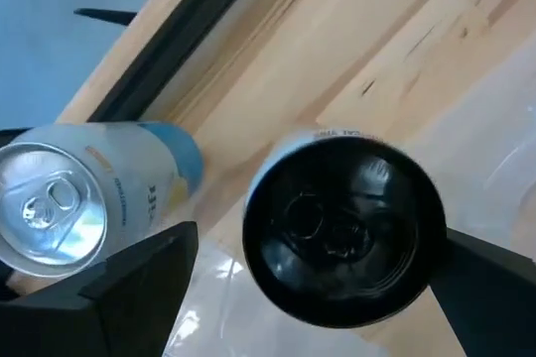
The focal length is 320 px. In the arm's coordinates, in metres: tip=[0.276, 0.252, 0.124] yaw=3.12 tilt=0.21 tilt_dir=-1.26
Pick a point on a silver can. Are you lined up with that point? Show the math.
Silver can: at (52, 202)
Going straight down, the gripper lands at: (311, 237)
Offset right in the picture ≈ -0.097 m
Offset up in the picture ≈ 0.010 m
Picture right, in the arm's axes = (cos(yaw), sin(yaw)) = (cos(3.12), sin(3.12)) = (-1.000, 0.022)
Picture up, in the arm's axes = (-sin(yaw), cos(yaw)) = (-0.022, -1.000)
Move = offset right × picture right + offset up × picture up = -0.097 × (-1.000, 0.022) + 0.010 × (-0.022, -1.000) = (0.097, -0.012) m
Goal = tip + move = (0.276, 0.252) + (0.097, -0.012) = (0.373, 0.240) m
Distance to move = √(0.097² + (-0.012)²) = 0.098 m
Lined up (within 0.02 m)? 0.098 ≥ 0.02, so no
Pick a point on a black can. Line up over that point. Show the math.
Black can: at (342, 230)
Going straight down, the gripper lands at: (311, 237)
Offset right in the picture ≈ 0.009 m
Offset up in the picture ≈ 0.007 m
Picture right, in the arm's axes = (cos(yaw), sin(yaw)) = (cos(3.12), sin(3.12)) = (-1.000, 0.022)
Picture up, in the arm's axes = (-sin(yaw), cos(yaw)) = (-0.022, -1.000)
Move = offset right × picture right + offset up × picture up = 0.009 × (-1.000, 0.022) + 0.007 × (-0.022, -1.000) = (-0.009, -0.007) m
Goal = tip + move = (0.276, 0.252) + (-0.009, -0.007) = (0.267, 0.245) m
Distance to move = √((-0.009)² + (-0.007)²) = 0.011 m
Lined up already (within 0.02 m)? 0.011 < 0.02, so yes
